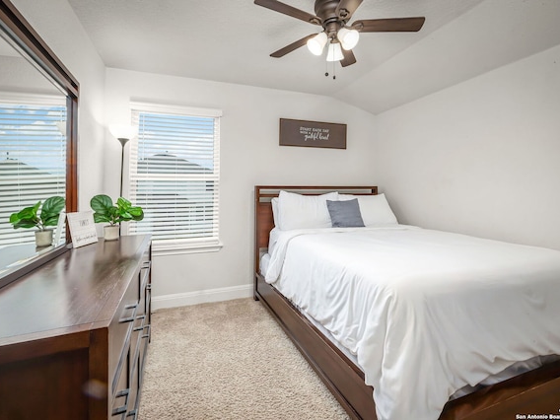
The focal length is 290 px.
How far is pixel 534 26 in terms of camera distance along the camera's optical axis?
76.9 inches

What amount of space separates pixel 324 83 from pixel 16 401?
132 inches

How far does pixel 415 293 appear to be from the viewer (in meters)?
1.27

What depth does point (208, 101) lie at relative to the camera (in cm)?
317

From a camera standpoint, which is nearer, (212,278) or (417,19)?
(417,19)

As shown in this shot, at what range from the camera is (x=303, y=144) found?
139 inches

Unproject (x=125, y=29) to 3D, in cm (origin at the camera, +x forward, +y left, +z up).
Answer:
(222, 117, 138)

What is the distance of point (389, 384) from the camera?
1.17 m

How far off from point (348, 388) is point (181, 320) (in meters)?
1.79

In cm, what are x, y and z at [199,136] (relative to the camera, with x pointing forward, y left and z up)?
(317, 88, 80)

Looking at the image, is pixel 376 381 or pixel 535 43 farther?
pixel 535 43

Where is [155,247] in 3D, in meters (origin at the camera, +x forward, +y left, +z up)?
(3.00, 1.29, -0.39)

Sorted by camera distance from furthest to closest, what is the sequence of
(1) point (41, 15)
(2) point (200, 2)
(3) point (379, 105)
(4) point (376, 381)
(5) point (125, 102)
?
(3) point (379, 105) → (5) point (125, 102) → (2) point (200, 2) → (1) point (41, 15) → (4) point (376, 381)

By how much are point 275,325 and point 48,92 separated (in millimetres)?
2301

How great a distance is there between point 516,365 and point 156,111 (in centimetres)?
340

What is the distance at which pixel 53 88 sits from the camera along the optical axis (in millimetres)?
1562

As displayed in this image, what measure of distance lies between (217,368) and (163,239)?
5.10ft

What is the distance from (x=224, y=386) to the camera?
181cm

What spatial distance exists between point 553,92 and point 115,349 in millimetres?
3121

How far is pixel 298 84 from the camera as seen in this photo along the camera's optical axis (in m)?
3.25

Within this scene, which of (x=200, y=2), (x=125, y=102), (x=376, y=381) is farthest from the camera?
(x=125, y=102)

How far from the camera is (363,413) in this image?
1.39 meters

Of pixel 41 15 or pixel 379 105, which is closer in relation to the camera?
pixel 41 15
